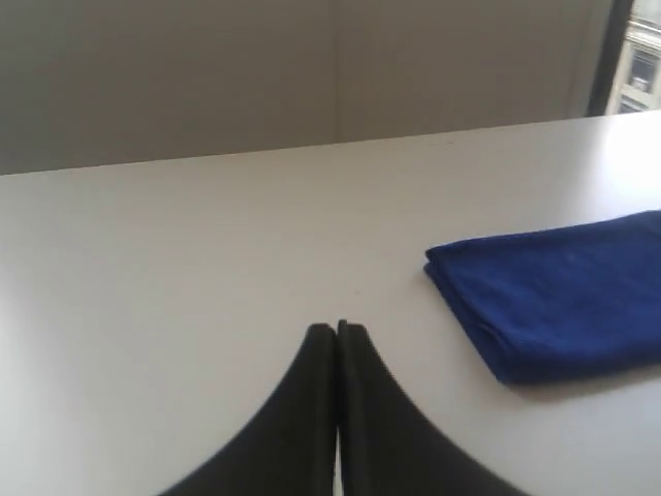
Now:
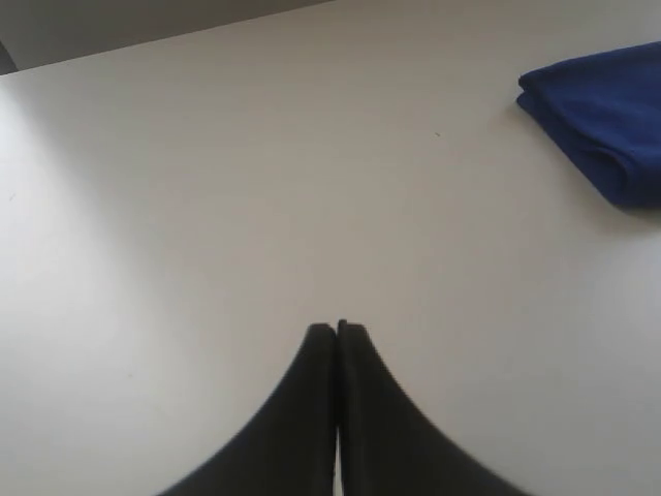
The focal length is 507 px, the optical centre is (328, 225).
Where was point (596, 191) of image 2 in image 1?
[484, 364]
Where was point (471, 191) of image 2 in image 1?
[383, 355]
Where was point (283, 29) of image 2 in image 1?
[227, 172]
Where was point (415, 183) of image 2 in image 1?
hidden
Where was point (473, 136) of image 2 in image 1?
[387, 300]
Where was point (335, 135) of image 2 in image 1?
[266, 286]
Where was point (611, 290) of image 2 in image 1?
[493, 464]
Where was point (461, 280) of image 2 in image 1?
hidden
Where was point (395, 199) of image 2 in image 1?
hidden
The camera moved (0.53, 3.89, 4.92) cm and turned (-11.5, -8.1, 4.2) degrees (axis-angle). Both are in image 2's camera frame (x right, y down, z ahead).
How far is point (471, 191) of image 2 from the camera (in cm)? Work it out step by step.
Match in image 1: (383, 355)
Lens distortion: small
Corrected for the turn = (383, 355) rotated by (11.5, 8.1, -4.2) degrees = (460, 245)
Disparity in y = 245 − 191 = 54 px
Pixels from centre = 245 − 225 = 20 px
Depth = (focal length × move down − pixels from centre × move ahead) ÷ disparity = (507 × 3.89 − 20 × 4.92) ÷ 54 = (1972.23 − 98.4) ÷ 54 = 1873.83 ÷ 54 = 34.7 cm
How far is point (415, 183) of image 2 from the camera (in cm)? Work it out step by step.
Match in image 1: hidden, so can't triangulate
Estimated depth ≈ 37.0 cm
